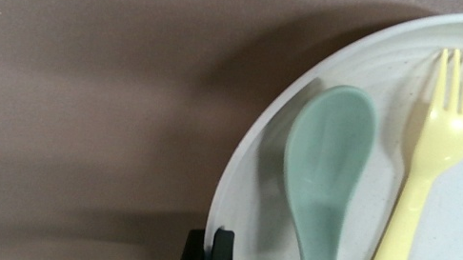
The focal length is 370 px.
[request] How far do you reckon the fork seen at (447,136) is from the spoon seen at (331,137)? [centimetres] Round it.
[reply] Approximately 6 cm
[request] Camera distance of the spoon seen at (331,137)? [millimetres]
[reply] Approximately 156 mm
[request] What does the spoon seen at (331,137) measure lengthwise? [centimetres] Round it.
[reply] Approximately 7 cm
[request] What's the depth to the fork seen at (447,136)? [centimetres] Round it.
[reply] Approximately 16 cm
